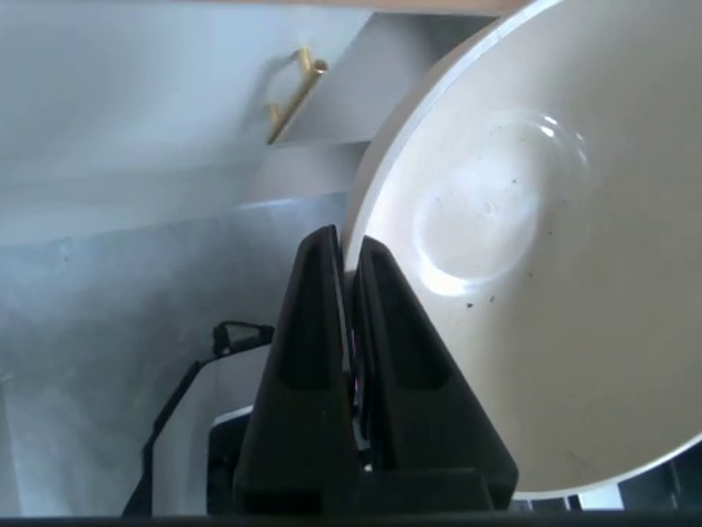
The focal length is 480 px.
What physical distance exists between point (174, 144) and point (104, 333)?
54.5 cm

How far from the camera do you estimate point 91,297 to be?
0.838 m

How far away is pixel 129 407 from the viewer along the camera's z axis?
856 millimetres

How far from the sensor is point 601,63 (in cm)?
14.2

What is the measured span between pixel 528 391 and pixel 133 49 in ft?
0.898

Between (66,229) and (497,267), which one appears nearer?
(497,267)

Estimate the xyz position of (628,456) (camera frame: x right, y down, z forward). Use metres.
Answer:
(0.083, 0.058, 0.149)

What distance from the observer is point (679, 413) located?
5.90 inches

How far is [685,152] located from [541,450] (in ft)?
0.331

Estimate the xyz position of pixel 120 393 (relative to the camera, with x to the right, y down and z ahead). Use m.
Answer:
(-0.431, 0.242, 0.851)

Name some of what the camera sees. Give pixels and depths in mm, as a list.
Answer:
- bowl (574, 249): 172 mm

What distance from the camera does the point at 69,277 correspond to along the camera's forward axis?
2.701ft

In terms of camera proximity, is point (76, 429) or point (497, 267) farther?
point (76, 429)

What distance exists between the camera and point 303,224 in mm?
1008

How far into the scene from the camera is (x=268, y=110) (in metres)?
0.432

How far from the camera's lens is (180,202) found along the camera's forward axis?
0.679m

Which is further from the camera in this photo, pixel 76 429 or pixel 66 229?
pixel 76 429

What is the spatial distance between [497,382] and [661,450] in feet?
0.159
